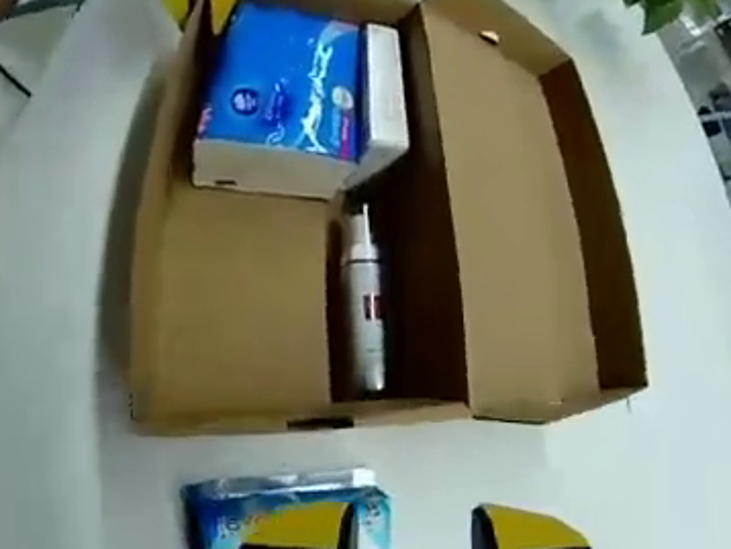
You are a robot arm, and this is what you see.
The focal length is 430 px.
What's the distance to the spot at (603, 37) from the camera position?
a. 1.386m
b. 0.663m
b.
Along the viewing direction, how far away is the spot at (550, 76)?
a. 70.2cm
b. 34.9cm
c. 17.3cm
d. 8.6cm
b.
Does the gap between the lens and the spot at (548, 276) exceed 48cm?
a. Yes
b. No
b.
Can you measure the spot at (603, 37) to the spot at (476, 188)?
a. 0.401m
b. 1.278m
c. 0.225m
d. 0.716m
d.
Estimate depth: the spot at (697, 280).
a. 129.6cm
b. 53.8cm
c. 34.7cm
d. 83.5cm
b.
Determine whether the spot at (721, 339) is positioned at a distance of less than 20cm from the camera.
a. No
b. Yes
a.
